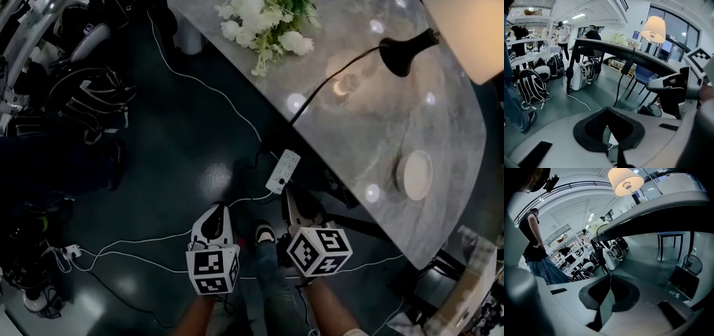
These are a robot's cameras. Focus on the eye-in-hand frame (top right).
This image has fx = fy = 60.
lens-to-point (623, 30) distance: 2.513 meters
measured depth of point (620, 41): 0.275 meters
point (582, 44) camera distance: 0.415 meters
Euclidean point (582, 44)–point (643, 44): 3.486 meters
